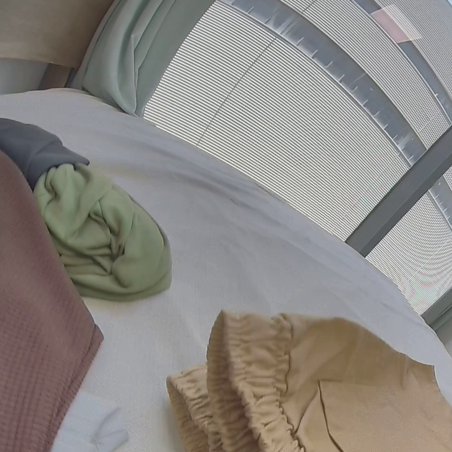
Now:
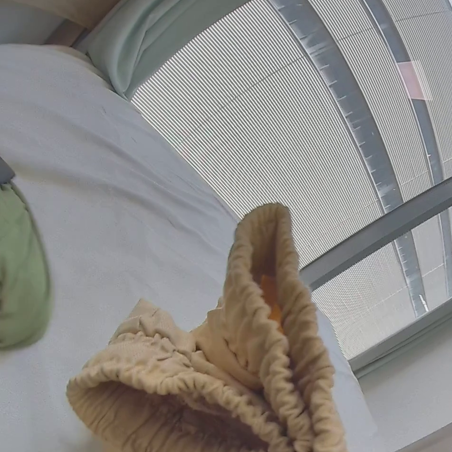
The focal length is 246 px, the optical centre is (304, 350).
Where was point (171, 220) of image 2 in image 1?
[232, 202]
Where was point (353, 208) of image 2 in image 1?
[383, 166]
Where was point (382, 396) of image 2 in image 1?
out of view
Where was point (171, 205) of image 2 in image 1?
[225, 192]
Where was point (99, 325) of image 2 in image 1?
[216, 276]
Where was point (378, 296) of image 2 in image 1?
[430, 248]
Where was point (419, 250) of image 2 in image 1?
out of view
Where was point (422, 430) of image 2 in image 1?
out of view
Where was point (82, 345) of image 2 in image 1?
[208, 291]
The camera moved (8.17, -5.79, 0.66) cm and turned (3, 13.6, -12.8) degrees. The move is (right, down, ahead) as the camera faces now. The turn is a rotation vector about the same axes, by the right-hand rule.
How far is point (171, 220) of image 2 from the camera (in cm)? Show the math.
Same point in image 1: (232, 202)
Lens distortion: too large to triangulate
Depth ≈ 42.0 cm
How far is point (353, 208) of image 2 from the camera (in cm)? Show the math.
Same point in image 1: (383, 166)
Lens distortion: too large to triangulate
Depth ≈ 128.3 cm
